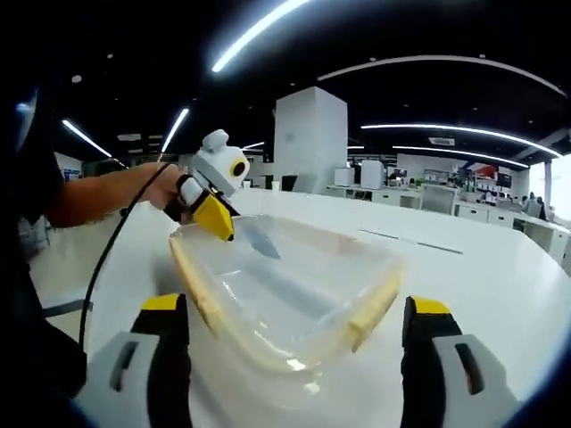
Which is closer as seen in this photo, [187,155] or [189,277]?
[189,277]

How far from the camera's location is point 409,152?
5.44 m

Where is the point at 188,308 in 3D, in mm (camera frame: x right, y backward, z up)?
(-116, -162, -98)

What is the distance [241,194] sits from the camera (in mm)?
1292

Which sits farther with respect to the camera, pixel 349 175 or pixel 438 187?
pixel 349 175

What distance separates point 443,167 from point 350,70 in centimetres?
497.3

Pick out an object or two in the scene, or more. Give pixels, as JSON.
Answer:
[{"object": "white table", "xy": [500, 267]}, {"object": "clear storage box", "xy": [285, 299]}]

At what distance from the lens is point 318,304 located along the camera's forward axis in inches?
7.60

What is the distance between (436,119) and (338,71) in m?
2.71

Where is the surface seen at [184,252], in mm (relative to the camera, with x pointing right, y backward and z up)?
(-86, -125, -27)

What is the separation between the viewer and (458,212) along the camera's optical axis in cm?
159.4

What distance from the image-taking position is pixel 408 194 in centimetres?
215.6

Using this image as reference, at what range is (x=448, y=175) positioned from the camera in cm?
458.8

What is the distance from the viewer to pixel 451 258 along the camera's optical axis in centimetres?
28.5

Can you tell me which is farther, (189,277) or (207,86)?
(207,86)

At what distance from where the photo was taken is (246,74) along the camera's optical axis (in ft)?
8.29

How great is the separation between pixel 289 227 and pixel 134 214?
2.621 ft

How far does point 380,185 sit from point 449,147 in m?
4.71
